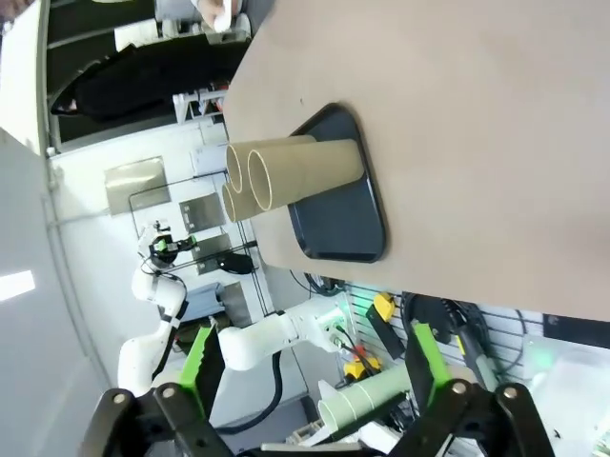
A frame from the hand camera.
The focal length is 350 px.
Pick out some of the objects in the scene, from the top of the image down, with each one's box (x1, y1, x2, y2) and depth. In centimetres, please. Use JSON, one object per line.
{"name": "black plastic tray", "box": [288, 103, 386, 263], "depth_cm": 61.2}
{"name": "beige cardboard tube", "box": [226, 135, 315, 193], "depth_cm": 53.9}
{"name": "beige cardboard tube", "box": [248, 140, 364, 210], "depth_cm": 43.7}
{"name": "beige cardboard tube", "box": [222, 184, 263, 223], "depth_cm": 67.2}
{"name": "yellow plastic part", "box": [374, 292, 396, 322], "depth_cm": 80.4}
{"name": "yellow plastic part", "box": [343, 357, 381, 380], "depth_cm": 92.8}
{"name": "light green cylinder", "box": [318, 364, 411, 433], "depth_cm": 68.1}

